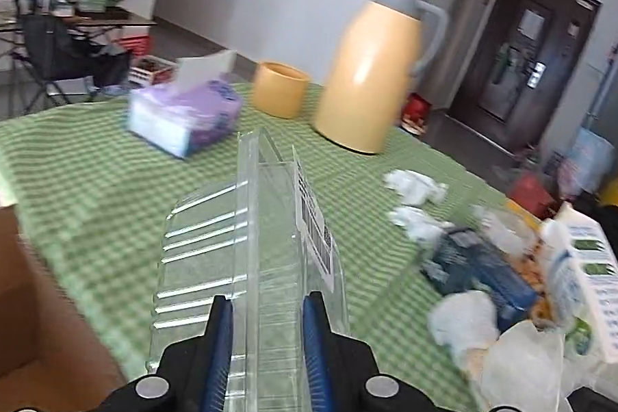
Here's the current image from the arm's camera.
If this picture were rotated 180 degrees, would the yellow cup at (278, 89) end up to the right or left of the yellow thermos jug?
Right

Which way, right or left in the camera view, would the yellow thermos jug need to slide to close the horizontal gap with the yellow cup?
Left

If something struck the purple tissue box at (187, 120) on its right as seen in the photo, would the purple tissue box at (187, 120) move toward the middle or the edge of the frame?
The edge

